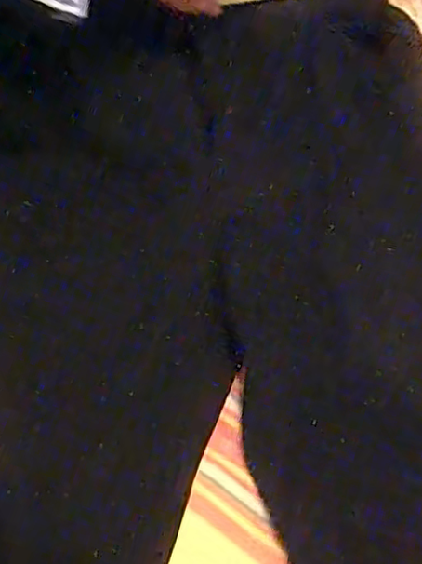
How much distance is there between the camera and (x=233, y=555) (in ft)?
1.356

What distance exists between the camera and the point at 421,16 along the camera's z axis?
574 mm

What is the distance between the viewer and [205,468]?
429 mm

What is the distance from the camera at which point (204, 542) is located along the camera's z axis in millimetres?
416

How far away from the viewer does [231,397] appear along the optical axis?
449 millimetres

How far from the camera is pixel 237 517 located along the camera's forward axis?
419 millimetres

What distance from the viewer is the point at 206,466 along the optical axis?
43.0 centimetres

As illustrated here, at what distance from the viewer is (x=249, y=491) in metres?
0.425
